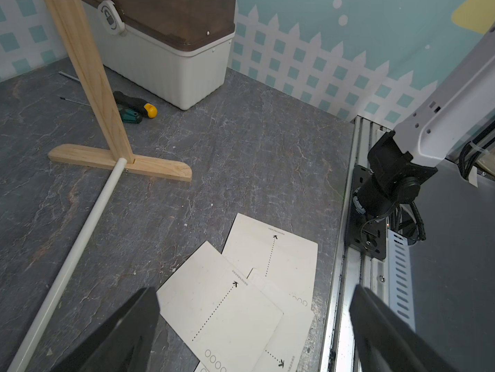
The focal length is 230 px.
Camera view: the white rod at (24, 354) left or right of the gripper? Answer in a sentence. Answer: The white rod at (24, 354) lies to the gripper's left.
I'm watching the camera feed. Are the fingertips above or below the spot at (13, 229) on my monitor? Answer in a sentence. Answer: In the photo, the fingertips are below the spot at (13, 229).
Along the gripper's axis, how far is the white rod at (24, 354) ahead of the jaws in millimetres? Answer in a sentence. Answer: Counting only the direction the gripper points, the white rod at (24, 354) is ahead of the jaw tips by 66 mm.
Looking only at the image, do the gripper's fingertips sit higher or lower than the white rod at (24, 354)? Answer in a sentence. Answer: In the image, the gripper's fingertips appear higher than the white rod at (24, 354).
